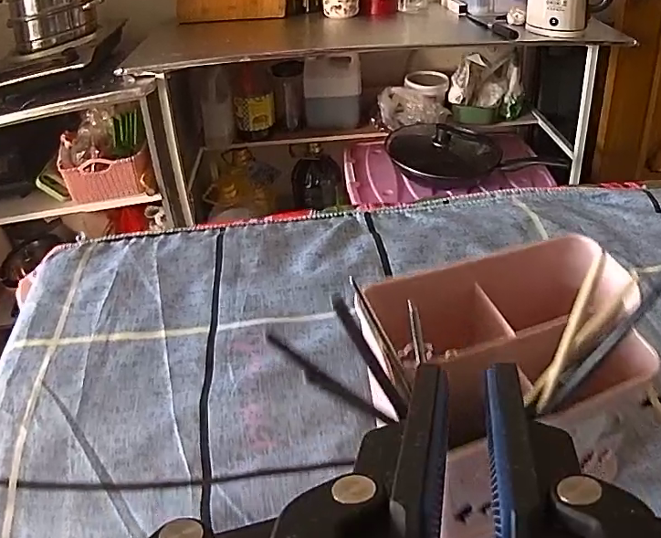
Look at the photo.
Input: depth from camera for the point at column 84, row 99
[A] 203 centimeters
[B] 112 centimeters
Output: [B] 112 centimeters
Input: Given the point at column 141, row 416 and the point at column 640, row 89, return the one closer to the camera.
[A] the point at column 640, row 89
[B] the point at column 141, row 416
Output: [B] the point at column 141, row 416
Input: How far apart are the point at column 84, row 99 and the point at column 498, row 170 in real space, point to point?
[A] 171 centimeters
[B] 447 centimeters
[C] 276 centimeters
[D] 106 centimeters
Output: [D] 106 centimeters
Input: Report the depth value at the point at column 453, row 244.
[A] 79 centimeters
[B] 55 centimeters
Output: [B] 55 centimeters
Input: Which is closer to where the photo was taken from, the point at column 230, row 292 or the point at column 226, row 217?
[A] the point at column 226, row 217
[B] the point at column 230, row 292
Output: [B] the point at column 230, row 292
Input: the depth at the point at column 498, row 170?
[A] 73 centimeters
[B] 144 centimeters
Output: [B] 144 centimeters
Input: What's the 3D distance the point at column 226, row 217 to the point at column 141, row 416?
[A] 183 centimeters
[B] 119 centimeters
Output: [B] 119 centimeters
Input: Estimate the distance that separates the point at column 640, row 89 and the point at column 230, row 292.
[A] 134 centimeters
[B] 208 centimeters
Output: [A] 134 centimeters
